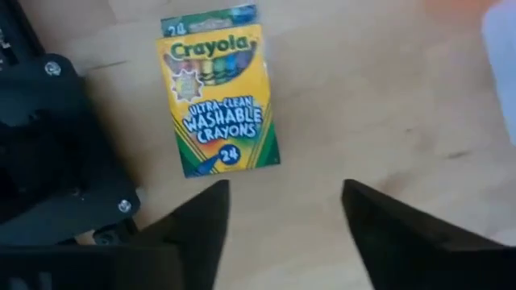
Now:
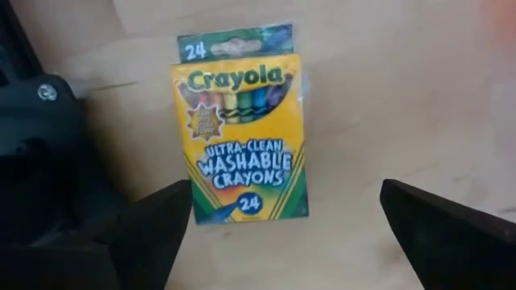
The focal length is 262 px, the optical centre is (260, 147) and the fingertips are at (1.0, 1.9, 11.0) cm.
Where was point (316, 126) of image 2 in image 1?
[283, 90]
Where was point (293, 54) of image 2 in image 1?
[256, 24]
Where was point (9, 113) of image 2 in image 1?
[20, 87]
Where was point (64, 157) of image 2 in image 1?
[68, 124]
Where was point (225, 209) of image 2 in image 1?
[209, 161]
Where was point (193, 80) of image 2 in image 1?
[175, 50]
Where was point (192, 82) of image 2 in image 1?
[174, 52]
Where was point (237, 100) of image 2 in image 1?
[212, 65]
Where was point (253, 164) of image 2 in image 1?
[229, 119]
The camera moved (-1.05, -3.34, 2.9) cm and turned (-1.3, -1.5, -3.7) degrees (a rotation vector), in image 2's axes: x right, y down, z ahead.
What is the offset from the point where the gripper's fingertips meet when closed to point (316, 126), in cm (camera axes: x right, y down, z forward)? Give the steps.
In image 1: (283, 90)
Lens distortion: small
Corrected for the turn = (283, 90) rotated by (1.3, 1.5, 3.7) degrees = (294, 85)
Shift in y = 85 - 126 = -41 px
Pixels from centre = 85 - 147 = -62 px
Depth = (focal length * move down - pixels from centre * move ahead) / shift = (262 * (-3.34) - (-62) * 2.9) / (-41) = (-875.08 - (-179.8)) / (-41) = -695.28 / (-41) = 17.0 cm
Right of the camera = (x - centre x) * depth / focal length = (316 - 260) * 17.0 / 262 = 3.6 cm
Down from the camera = (y - centre y) * depth / focal length = (126 - 147) * 17.0 / 262 = -1.4 cm
Offset = (right, down, depth) - fingertips = (3.6, -1.4, 17.0) - (1.0, 1.9, 11.0) = (2.6, -3.3, 6.0) cm
Between the fingers? no
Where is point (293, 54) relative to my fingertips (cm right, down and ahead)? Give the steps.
In image 1: (256, 24)
Lens distortion: small
Corrected for the turn = (256, 24) rotated by (1.3, 1.5, 3.7) degrees = (271, 17)
Shift in y = 17 - 54 = -37 px
Pixels from centre = 17 - 147 = -130 px
Depth = (focal length * move down - pixels from centre * move ahead) / shift = (262 * (-3.34) - (-130) * 2.9) / (-37) = (-875.08 - (-377)) / (-37) = -498.08 / (-37) = 13.5 cm
Right of the camera = (x - centre x) * depth / focal length = (293 - 260) * 13.5 / 262 = 1.7 cm
Down from the camera = (y - centre y) * depth / focal length = (54 - 147) * 13.5 / 262 = -4.8 cm
Offset = (right, down, depth) - fingertips = (1.7, -4.8, 13.5) - (1.0, 1.9, 11.0) = (0.7, -6.7, 2.5) cm
Between the fingers? no
